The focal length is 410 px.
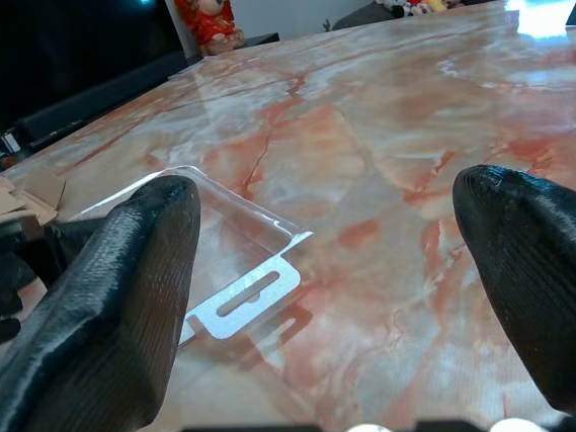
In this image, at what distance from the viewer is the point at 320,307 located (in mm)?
206

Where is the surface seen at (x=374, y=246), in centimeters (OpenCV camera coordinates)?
(4.9, 1.8, 23.3)

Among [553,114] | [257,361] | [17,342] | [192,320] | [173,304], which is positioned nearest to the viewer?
[17,342]

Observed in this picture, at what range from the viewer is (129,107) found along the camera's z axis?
0.718m

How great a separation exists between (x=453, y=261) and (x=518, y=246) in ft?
0.476

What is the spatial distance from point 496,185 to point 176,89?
0.732m

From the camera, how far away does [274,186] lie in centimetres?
32.3

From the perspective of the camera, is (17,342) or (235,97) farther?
(235,97)

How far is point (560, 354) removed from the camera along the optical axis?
66 mm

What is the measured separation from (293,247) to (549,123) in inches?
8.35

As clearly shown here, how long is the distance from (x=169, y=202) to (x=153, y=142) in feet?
1.524

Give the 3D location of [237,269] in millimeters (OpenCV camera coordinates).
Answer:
(-30, 32, 245)

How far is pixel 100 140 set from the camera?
594mm

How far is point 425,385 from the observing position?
15.3 centimetres

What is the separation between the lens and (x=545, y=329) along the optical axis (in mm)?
68

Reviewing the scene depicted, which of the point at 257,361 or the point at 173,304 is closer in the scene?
the point at 173,304

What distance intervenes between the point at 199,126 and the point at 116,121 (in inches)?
9.06

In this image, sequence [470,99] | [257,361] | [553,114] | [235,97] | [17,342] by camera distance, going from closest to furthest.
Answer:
[17,342] → [257,361] → [553,114] → [470,99] → [235,97]

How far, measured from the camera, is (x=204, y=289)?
0.238 meters

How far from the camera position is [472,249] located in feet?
0.316

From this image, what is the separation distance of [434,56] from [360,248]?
14.71 inches

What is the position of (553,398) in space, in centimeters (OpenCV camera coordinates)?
(4.6, 3.2, 7.0)

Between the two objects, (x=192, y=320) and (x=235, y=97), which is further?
(x=235, y=97)
